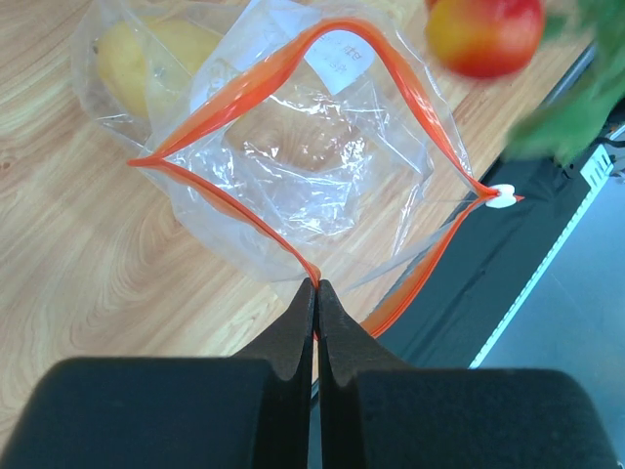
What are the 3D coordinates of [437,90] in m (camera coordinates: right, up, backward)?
(0.104, 0.130, -0.336)

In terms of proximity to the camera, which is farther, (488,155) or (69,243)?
(488,155)

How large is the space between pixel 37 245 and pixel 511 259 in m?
0.41

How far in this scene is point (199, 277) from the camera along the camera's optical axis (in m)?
0.28

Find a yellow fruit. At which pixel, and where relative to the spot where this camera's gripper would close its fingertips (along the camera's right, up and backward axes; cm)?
(146, 54), offset (-10.7, 13.6, -8.8)

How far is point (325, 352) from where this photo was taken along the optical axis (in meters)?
0.08

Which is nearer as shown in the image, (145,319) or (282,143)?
(145,319)

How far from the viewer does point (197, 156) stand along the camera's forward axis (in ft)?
0.86

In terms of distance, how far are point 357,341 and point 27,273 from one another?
24.5 centimetres

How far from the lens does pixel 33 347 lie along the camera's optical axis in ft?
0.80

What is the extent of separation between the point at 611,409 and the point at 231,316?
0.52m

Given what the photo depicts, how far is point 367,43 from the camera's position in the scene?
302 mm

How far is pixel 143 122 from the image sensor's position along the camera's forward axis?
0.25m

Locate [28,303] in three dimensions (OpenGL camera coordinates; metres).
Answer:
(-0.185, -0.042, -0.240)

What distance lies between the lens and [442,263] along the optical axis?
36.1 centimetres

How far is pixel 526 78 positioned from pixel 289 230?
0.29 meters

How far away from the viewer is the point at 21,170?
23.2cm

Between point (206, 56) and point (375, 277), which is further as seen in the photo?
point (375, 277)
